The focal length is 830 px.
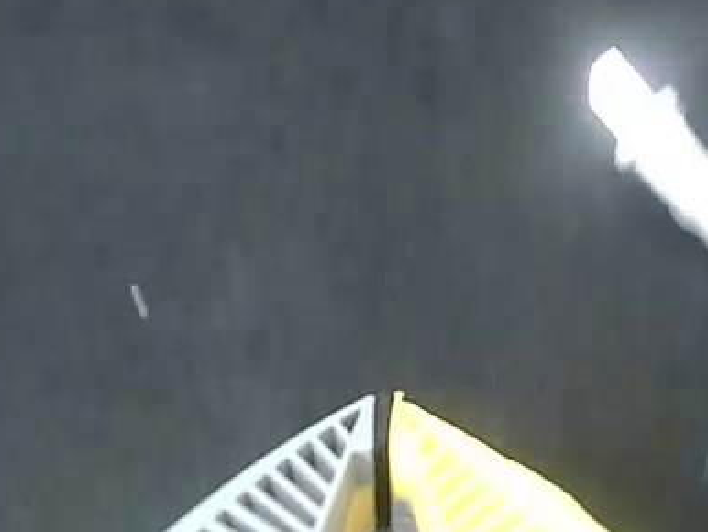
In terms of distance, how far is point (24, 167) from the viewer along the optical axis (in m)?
0.209

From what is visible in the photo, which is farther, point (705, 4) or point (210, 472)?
point (705, 4)

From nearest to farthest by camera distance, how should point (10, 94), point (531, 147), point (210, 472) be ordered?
point (210, 472) → point (531, 147) → point (10, 94)

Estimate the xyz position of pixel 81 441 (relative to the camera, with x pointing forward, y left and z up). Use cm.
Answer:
(18.0, 5.7, -3.7)

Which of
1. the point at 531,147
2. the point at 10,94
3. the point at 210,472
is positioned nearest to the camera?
the point at 210,472

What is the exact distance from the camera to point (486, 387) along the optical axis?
17.4 centimetres

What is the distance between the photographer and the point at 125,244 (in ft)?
0.648

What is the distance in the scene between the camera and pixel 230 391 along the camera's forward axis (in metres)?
0.180

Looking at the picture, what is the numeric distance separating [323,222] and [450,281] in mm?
33

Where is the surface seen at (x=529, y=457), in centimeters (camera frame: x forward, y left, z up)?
(16.7, -3.6, -3.9)

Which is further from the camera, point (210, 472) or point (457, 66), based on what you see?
point (457, 66)

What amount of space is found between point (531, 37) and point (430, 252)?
0.208 feet

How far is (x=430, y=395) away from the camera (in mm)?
174

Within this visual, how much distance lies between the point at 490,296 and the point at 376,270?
26 millimetres

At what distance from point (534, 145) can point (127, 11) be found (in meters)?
0.111

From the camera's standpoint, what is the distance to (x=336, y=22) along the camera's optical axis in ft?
0.707

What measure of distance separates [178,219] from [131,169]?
0.061ft

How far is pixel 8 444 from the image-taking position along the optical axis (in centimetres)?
18.2

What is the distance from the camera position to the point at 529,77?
203 mm

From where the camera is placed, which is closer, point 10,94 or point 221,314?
point 221,314

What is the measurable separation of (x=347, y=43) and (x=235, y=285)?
2.73 inches

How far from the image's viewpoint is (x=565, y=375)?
17.3 centimetres

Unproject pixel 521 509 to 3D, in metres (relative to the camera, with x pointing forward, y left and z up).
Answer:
(0.100, -0.020, -0.030)
